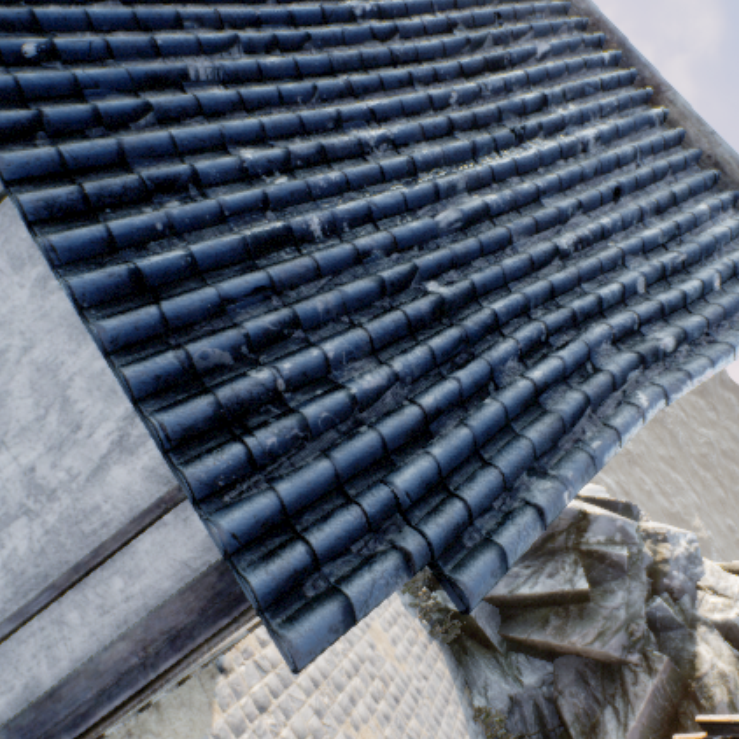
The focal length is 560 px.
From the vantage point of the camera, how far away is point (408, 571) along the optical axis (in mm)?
1777

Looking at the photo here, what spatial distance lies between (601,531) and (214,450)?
38.1 feet

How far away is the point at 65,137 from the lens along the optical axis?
7.48ft

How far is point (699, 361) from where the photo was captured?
258cm

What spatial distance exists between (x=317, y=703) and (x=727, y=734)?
14.7 feet

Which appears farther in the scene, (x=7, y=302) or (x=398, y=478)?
(x=7, y=302)

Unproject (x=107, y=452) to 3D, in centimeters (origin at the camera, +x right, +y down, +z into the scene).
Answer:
(-128, 42, 297)

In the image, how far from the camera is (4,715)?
2976mm

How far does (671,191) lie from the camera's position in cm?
326

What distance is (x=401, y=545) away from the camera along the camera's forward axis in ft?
5.89

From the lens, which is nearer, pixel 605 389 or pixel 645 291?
pixel 605 389

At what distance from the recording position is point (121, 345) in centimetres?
191

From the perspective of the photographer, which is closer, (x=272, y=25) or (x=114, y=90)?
(x=114, y=90)

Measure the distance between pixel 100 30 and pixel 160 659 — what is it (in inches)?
112

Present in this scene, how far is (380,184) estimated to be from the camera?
2661 millimetres

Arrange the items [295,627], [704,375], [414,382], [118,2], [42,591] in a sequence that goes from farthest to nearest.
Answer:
1. [42,591]
2. [118,2]
3. [704,375]
4. [414,382]
5. [295,627]

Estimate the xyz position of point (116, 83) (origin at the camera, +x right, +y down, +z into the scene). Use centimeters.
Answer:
(-102, -118, 246)

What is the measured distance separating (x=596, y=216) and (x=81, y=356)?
284cm

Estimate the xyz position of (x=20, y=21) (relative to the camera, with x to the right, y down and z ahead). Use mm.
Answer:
(-1400, -1416, 2482)

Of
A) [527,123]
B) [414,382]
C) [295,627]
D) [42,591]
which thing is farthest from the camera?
[527,123]

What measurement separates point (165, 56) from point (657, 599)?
12.1 meters

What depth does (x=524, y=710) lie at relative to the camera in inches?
392

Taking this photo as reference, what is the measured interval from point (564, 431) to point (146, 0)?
2.78 meters
